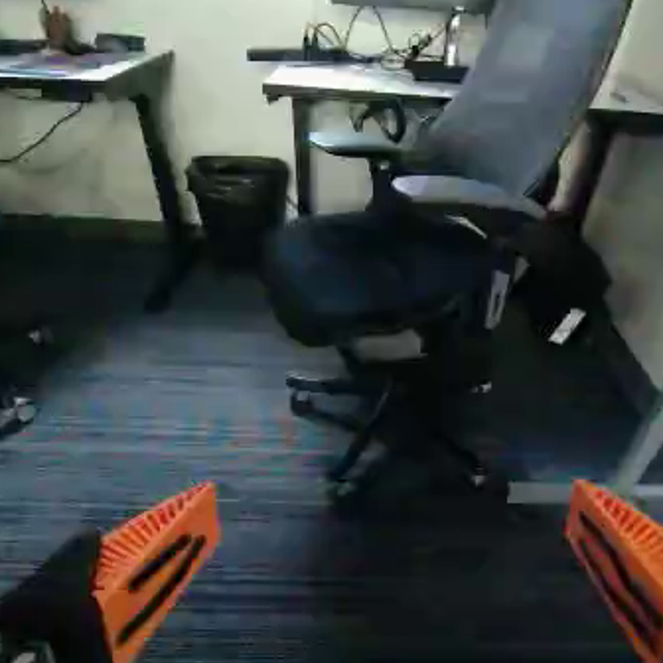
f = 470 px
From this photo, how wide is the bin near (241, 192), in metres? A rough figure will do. Something like 0.33 metres.
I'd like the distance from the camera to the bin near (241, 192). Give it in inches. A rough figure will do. It's roughly 71 inches from the lens.
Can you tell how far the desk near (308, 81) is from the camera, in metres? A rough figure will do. About 1.36 metres.
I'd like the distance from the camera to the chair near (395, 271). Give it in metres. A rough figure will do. I'd say 0.99 metres.
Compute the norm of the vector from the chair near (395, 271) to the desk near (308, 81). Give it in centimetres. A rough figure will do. That's roughly 78 centimetres.
